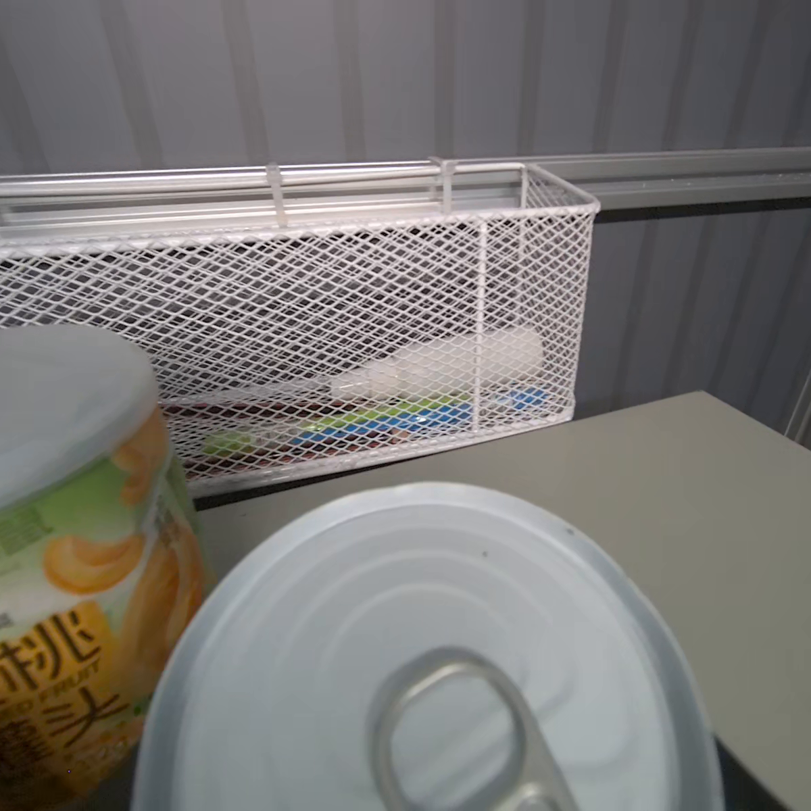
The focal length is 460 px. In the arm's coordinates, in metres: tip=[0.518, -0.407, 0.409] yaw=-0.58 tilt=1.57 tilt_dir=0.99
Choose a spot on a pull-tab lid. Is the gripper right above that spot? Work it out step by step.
Pull-tab lid: pixel (411, 570)
Spot straight below the gripper: (420, 669)
Offset right in the image ≈ -0.001 m
Offset up in the image ≈ 0.000 m
Image right, in the arm's axes = (cos(yaw), sin(yaw)) = (cos(-0.58), sin(-0.58)) = (0.836, -0.548)
Image up, in the arm's axes = (-sin(yaw), cos(yaw)) = (0.548, 0.836)
Move = offset right × image right + offset up × image up = -0.001 × (0.836, -0.548) + 0.000 × (0.548, 0.836) = (-0.001, 0.001) m
Target = tip + move = (0.518, -0.407) + (-0.001, 0.001) = (0.517, -0.406) m
Distance to move = √((-0.001)² + 0.001²) = 0.001 m
Lined up (within 0.02 m)? 0.001 < 0.02, so yes
